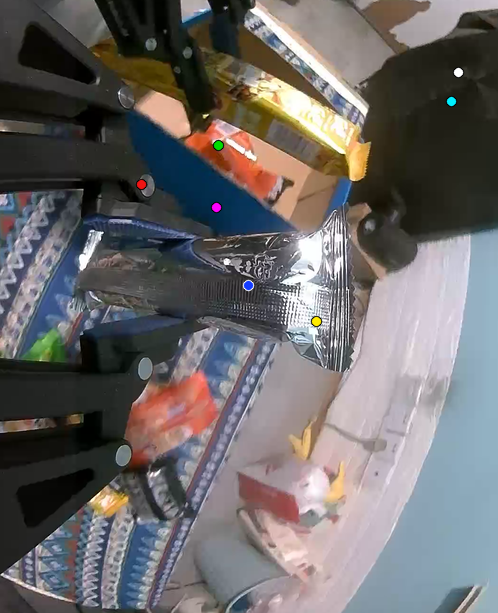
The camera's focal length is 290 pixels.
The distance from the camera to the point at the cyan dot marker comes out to 42.8 centimeters.
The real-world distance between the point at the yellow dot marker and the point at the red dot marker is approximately 6.6 centimeters.
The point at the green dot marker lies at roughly 28.7 centimeters from the camera.
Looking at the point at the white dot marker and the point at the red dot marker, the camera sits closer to the point at the red dot marker.
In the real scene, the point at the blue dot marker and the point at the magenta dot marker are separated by 23.5 centimeters, point to point.
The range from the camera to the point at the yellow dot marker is 8.7 centimeters.
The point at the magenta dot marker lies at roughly 30.1 centimeters from the camera.
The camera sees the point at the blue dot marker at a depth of 9.2 centimeters.
